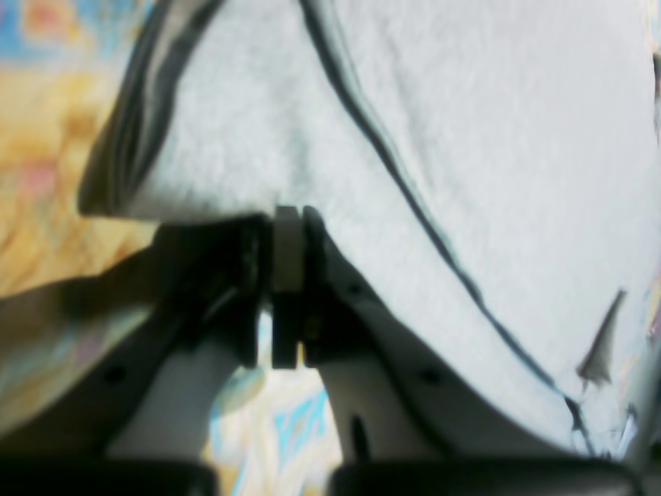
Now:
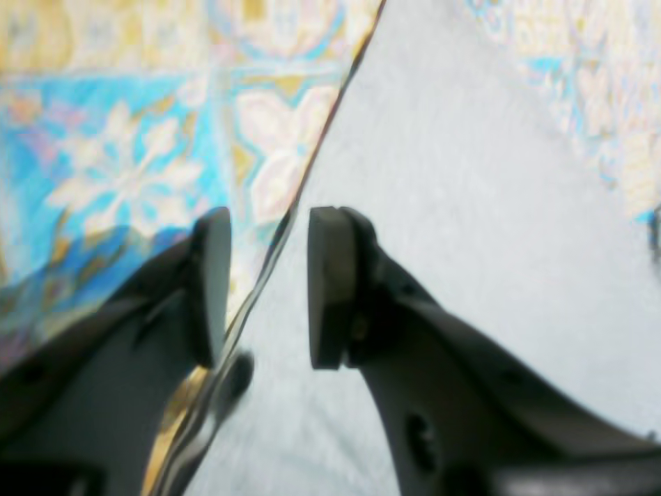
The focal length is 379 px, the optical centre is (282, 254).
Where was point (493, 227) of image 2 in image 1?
[513, 128]
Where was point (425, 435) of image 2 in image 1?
on the gripper
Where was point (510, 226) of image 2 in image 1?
[529, 132]
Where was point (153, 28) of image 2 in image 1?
out of view
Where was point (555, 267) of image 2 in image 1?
[559, 199]
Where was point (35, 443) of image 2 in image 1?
on the gripper
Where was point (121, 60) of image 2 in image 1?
out of view
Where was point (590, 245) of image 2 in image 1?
[591, 181]
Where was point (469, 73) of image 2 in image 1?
out of view
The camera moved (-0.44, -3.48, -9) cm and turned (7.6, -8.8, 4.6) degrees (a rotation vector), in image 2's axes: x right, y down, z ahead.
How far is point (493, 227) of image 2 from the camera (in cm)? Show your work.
In image 1: (513, 128)
Lens distortion: small
Corrected for the turn = (513, 128) rotated by (-7.6, 8.8, -4.6) degrees = (580, 150)
Shift in x = 580 - 493 = 87 px
Pixels from centre = 580 - 282 = 298 px
Depth = (focal length · move right - pixels from centre · move ahead) / shift = (379 · (-0.44) - 298 · (-9)) / 87 = (-166.76 - (-2682)) / 87 = 2515.24 / 87 = 28.9 cm
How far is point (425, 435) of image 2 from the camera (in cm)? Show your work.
In image 1: it moves with the camera, so can't triangulate
Depth ≈ 7.3 cm
